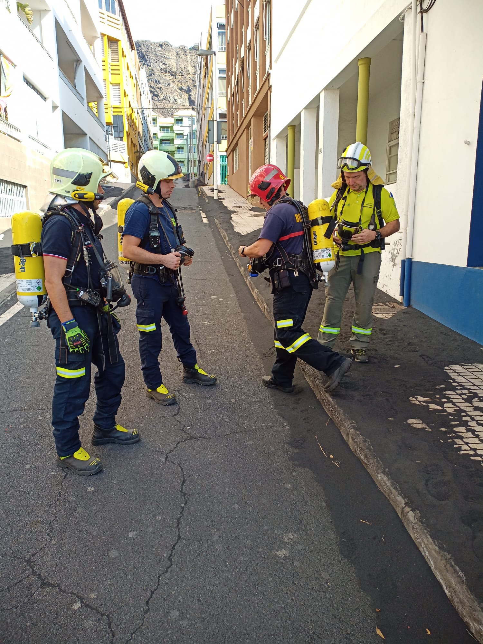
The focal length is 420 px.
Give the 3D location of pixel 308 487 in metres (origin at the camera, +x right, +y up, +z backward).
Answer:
(0.43, -1.06, -2.72)

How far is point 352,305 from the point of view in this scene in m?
6.40

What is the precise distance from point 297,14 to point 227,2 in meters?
21.7

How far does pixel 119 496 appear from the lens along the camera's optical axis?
264 cm

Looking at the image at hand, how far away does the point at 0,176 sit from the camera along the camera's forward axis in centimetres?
1195

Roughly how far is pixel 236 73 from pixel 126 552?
2897 cm

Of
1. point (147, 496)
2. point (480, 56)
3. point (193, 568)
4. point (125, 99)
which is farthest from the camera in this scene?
point (125, 99)

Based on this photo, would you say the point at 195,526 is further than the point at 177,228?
No

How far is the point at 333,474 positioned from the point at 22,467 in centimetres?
213

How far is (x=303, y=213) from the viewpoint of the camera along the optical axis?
3.70 m

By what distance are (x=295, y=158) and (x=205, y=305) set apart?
10.6 metres

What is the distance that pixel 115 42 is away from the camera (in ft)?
116

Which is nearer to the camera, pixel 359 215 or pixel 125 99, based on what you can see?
pixel 359 215

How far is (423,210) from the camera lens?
5707 mm

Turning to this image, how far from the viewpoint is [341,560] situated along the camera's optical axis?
217cm

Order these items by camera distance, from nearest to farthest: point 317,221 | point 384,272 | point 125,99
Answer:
point 317,221, point 384,272, point 125,99

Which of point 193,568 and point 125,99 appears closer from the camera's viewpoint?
point 193,568

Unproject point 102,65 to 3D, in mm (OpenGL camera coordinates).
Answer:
(-10975, 20234, -33531)

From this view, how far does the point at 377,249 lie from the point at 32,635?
13.2 ft

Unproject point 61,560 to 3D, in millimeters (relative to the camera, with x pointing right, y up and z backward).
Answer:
(-914, -1210, -2156)

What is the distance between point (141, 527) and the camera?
7.80ft

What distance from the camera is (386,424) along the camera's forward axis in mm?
3166

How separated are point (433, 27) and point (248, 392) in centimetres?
509
